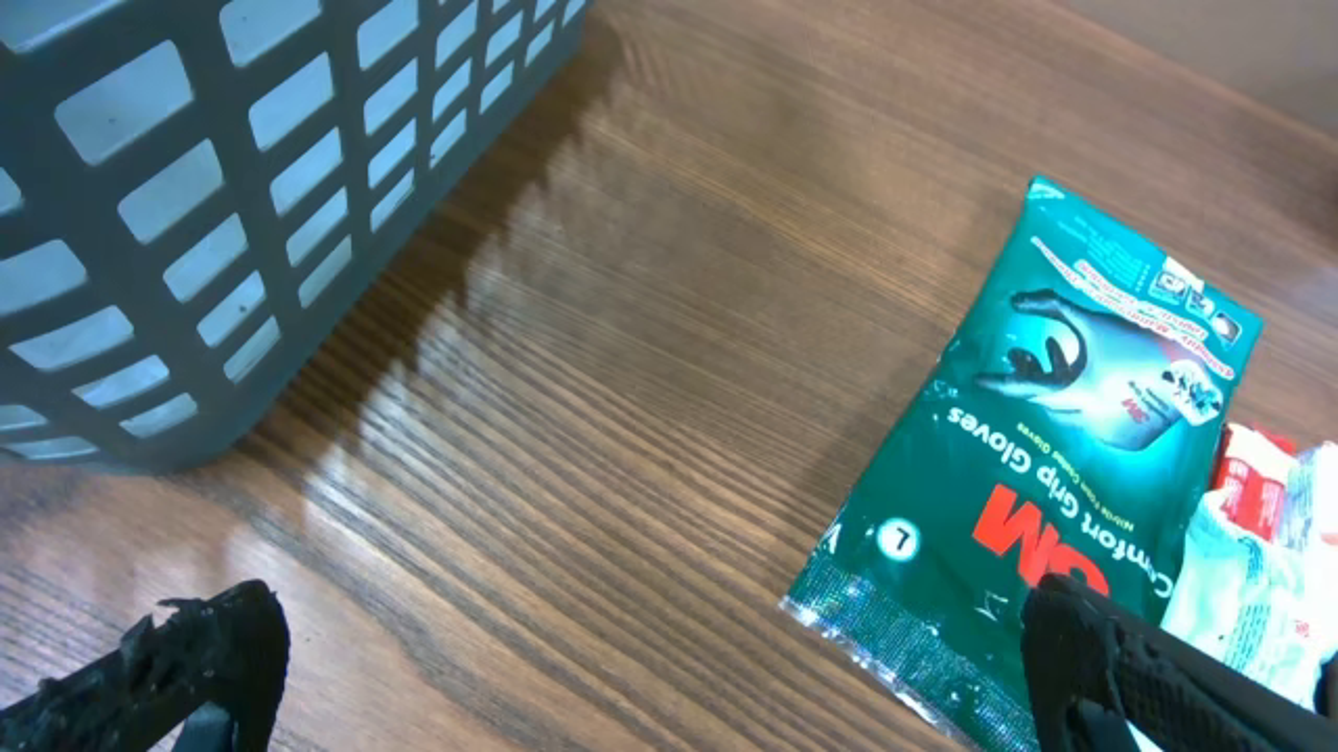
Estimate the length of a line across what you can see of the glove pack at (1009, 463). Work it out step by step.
Actual size ≈ 12.5 cm
Endpoints: (910, 404), (1179, 564)
Apparent size = √((1179 - 910)² + (564 - 404)²) = 313 px
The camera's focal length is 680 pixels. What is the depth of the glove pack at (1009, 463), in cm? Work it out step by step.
Depth = focal length × actual size / apparent size = 680 × 12.5 / 313 = 27.2 cm
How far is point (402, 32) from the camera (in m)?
0.183
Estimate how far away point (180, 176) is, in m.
0.136
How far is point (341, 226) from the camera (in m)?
0.214
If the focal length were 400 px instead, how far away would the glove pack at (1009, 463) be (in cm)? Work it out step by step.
Depth = focal length × actual size / apparent size = 400 × 12.5 / 313 = 16.0 cm
